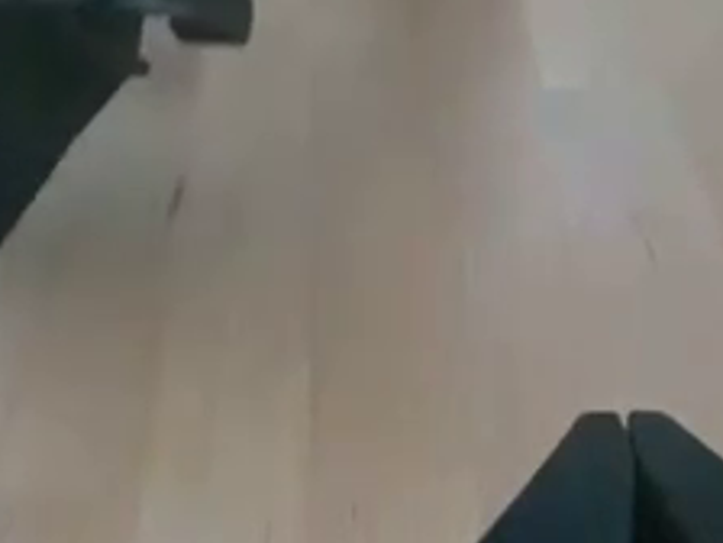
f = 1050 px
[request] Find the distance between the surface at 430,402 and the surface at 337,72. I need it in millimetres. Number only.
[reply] 186
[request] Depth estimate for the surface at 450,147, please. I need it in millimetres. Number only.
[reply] 397
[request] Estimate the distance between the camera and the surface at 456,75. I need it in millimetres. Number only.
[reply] 431
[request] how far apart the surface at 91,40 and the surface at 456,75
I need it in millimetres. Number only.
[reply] 144
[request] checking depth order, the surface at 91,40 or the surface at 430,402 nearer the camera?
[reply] surface at 430,402
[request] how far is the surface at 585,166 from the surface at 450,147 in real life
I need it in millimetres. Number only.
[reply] 53
